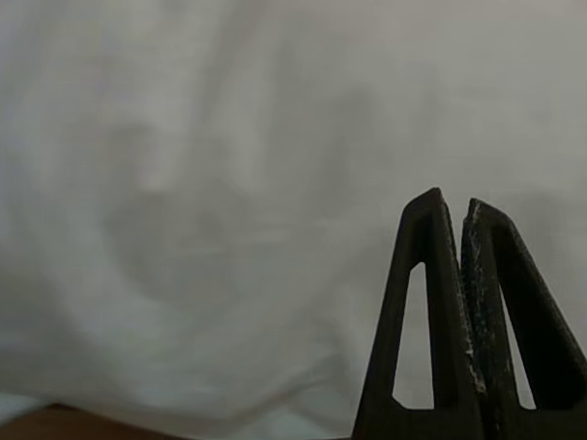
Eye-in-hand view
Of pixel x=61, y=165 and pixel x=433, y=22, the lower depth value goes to pixel x=433, y=22.
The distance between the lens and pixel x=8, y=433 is 88 centimeters.
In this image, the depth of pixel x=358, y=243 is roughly 32 centimeters.
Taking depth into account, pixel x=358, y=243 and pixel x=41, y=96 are 20 centimeters apart.
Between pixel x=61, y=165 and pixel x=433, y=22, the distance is 21 centimeters.
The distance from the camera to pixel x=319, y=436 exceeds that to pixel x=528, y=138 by 18 centimeters.
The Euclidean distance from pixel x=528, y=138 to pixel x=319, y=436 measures 29 centimeters.
